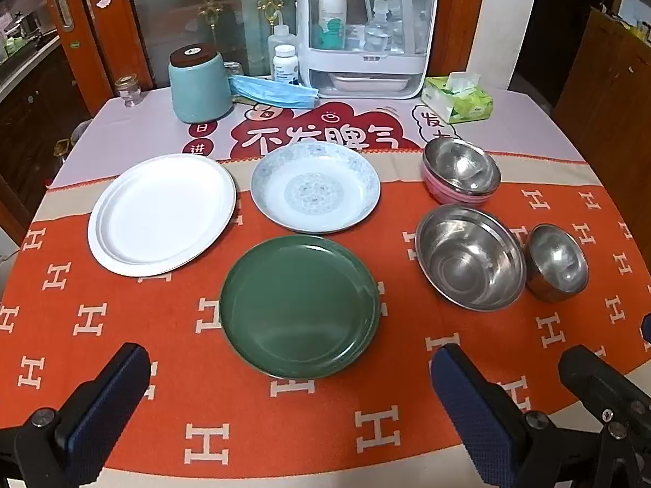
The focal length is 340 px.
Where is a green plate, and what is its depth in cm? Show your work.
Position in the image: (299, 304)
Opposite edges: (220, 307), (379, 307)
Span in the image = 379 - 220 = 159 px
Physical span ≈ 17.7 cm
Depth = focal length · physical span / span in the image = 340 · 17.7 / 159 = 37.8 cm
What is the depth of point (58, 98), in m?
1.338
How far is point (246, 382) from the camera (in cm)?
33.3
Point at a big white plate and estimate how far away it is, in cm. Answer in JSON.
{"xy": [169, 207], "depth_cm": 47.2}
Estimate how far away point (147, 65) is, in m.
0.672
